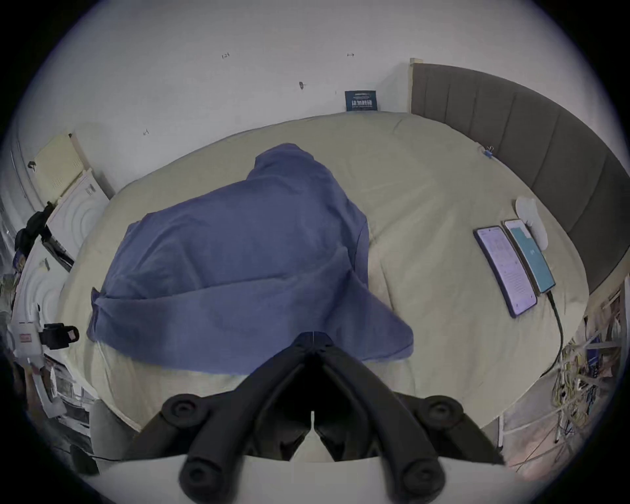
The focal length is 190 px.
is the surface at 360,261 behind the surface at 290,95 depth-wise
No.
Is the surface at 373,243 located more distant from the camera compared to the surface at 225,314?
Yes.
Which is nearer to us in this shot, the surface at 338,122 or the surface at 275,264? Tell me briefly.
The closer one is the surface at 275,264.
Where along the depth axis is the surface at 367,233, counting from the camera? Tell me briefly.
Maybe 10.0 inches.
